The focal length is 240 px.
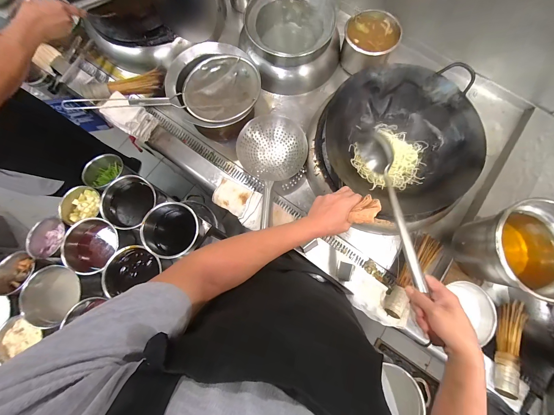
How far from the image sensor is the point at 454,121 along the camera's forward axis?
71.2 centimetres

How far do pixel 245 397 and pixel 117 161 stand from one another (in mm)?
824

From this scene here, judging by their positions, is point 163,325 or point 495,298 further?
point 495,298

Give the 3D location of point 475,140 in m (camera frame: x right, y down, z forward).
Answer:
(0.560, -0.189, 0.671)

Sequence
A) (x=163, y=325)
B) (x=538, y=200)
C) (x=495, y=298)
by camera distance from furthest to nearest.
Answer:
(x=495, y=298) > (x=538, y=200) > (x=163, y=325)

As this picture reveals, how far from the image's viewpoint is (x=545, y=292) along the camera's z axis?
0.578m

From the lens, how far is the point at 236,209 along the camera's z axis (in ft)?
2.582

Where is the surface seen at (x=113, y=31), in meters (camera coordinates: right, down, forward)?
(-0.566, -0.611, 0.826)

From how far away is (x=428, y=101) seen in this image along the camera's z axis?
2.397 ft

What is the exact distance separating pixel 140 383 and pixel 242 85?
31.42 inches

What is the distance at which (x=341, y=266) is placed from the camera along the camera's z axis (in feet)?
2.417

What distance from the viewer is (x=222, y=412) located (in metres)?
0.152

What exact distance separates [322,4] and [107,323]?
1026mm

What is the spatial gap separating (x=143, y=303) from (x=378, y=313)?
2.267 ft

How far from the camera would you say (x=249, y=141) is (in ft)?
2.705

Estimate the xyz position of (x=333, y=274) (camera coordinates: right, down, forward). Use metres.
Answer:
(0.172, 0.204, 0.722)

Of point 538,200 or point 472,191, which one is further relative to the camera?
point 472,191

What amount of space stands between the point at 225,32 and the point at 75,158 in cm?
83.9

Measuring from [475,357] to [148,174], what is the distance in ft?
5.668

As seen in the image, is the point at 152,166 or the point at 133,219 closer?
the point at 133,219

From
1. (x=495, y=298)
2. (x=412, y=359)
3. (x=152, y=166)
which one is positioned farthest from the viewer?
(x=152, y=166)

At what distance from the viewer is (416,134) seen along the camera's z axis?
0.766m

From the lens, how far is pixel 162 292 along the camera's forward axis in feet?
0.873
